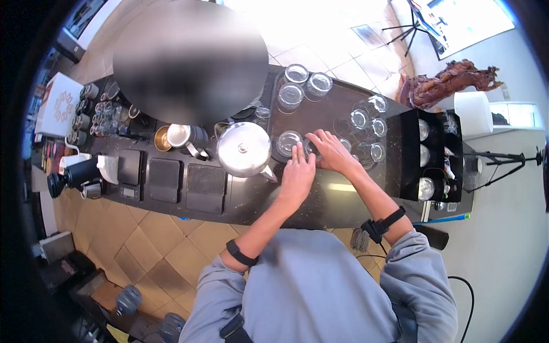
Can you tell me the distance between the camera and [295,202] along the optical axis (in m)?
0.395

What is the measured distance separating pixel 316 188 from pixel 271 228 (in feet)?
1.053

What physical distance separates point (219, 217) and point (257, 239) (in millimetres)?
253

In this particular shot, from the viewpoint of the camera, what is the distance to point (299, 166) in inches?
16.97

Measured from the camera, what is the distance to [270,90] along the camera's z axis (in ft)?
1.901

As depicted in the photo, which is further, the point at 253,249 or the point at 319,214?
the point at 319,214

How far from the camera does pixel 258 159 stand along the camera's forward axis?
37.8cm

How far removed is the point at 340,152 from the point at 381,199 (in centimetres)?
16.0

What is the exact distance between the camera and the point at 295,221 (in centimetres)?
61.7

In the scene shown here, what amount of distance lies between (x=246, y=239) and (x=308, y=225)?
322mm

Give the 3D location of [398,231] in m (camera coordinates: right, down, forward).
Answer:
(0.260, 0.137, 0.345)

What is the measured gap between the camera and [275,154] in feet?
1.874

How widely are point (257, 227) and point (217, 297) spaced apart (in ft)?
0.589

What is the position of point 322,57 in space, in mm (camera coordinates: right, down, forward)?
(350, -1222, 1532)

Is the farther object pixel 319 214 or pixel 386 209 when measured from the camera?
pixel 319 214

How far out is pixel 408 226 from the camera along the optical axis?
342 mm

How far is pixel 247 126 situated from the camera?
14.30 inches

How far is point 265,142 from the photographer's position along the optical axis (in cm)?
37.5

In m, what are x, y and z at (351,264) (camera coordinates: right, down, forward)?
(0.126, 0.183, 0.307)

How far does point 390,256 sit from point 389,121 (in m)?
0.645
